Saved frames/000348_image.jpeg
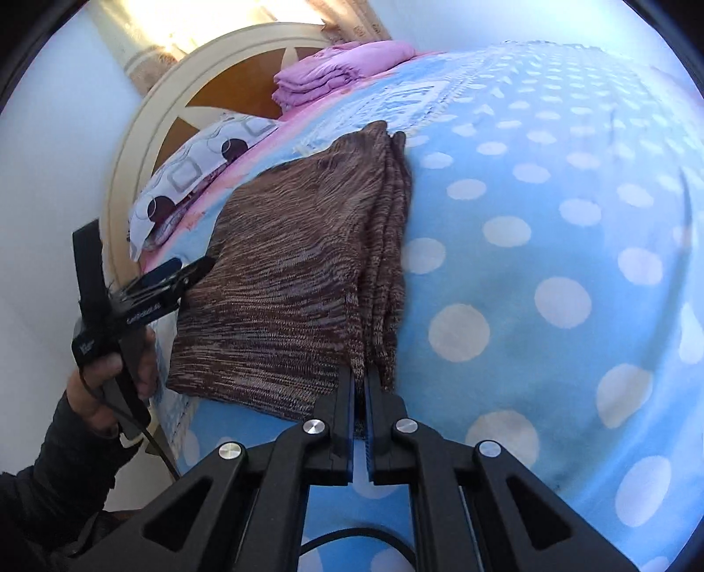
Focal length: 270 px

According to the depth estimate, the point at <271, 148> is 523 mm from the camera.
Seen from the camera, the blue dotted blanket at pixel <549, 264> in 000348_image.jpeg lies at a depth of 109 mm.
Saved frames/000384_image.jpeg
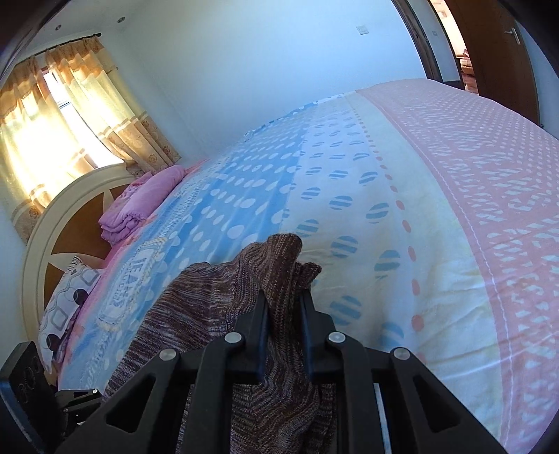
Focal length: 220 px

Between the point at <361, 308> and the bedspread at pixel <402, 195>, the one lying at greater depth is the bedspread at pixel <402, 195>.
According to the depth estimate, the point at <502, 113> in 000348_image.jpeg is 220 mm from the camera.
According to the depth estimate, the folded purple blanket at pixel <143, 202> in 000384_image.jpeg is 942 mm from the camera.
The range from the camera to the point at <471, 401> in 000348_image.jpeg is 95 mm.
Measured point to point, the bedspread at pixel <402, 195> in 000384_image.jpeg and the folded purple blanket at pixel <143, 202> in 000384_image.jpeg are 1133 mm apart.
